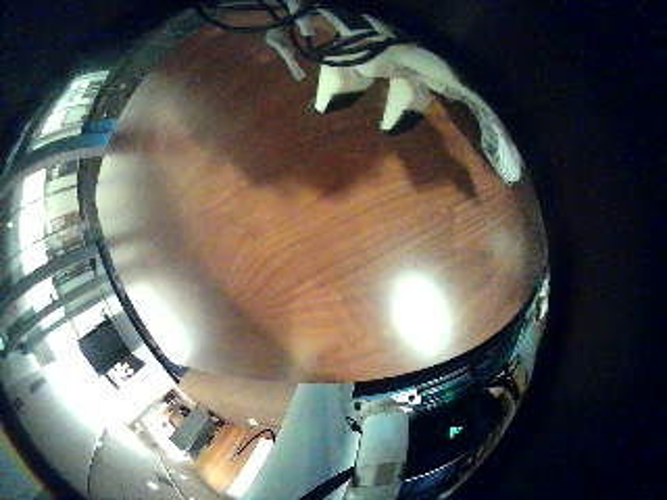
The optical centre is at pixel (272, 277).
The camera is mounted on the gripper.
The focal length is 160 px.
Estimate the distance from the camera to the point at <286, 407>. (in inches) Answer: 69.4 in.
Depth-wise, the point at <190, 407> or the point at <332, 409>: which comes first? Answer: I'd say the point at <332, 409>.
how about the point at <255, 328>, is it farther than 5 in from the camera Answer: Yes
